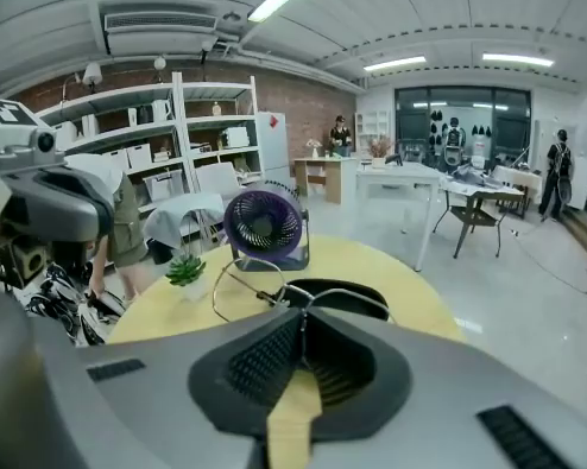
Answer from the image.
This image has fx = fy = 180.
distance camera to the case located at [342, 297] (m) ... 0.3
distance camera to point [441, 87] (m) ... 2.7
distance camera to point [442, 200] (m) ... 2.5
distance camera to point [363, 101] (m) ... 4.0
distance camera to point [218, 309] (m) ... 0.3
